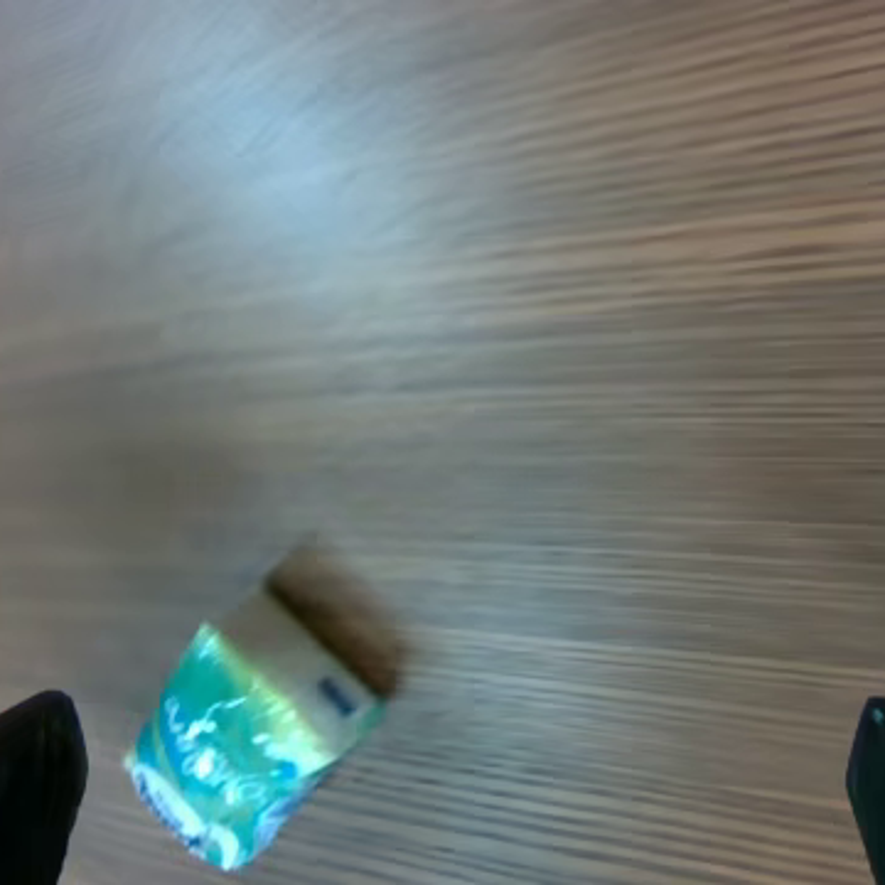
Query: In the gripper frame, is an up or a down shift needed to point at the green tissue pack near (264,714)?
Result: Down
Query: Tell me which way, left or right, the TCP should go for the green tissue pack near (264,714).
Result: Left
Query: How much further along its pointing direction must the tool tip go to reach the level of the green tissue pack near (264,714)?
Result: Roughly 88 millimeters
